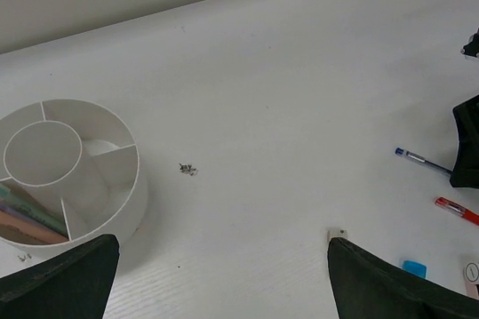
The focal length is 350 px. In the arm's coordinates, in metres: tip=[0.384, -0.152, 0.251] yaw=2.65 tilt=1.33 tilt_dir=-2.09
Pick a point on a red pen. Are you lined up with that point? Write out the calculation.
Red pen: pixel (443, 203)
Going straight down, the gripper lands at: (206, 316)
Error right in the picture ≈ 0.287 m
Error up in the picture ≈ 0.136 m
Picture right, in the arm's axes = (cos(yaw), sin(yaw)) = (cos(2.65), sin(2.65)) = (-0.882, 0.472)
Picture up, in the arm's axes = (-sin(yaw), cos(yaw)) = (-0.472, -0.882)
Move = error right × picture right + error up × picture up = 0.287 × (-0.882, 0.472) + 0.136 × (-0.472, -0.882) = (-0.317, 0.016) m
New position = tip + move = (0.384, -0.152) + (-0.317, 0.016) = (0.067, -0.136) m
Distance to move = √((-0.317)² + 0.016²) = 0.317 m
Lined up (within 0.02 m)? 0.317 ≥ 0.02, so no
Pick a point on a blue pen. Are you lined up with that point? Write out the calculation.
Blue pen: pixel (402, 153)
Going straight down, the gripper lands at: (206, 316)
Error right in the picture ≈ 0.247 m
Error up in the picture ≈ 0.207 m
Picture right, in the arm's axes = (cos(yaw), sin(yaw)) = (cos(2.65), sin(2.65)) = (-0.882, 0.472)
Picture up, in the arm's axes = (-sin(yaw), cos(yaw)) = (-0.472, -0.882)
Move = error right × picture right + error up × picture up = 0.247 × (-0.882, 0.472) + 0.207 × (-0.472, -0.882) = (-0.316, -0.066) m
New position = tip + move = (0.384, -0.152) + (-0.316, -0.066) = (0.068, -0.218) m
Distance to move = √((-0.316)² + (-0.066)²) = 0.323 m
Lined up (within 0.02 m)? 0.323 ≥ 0.02, so no
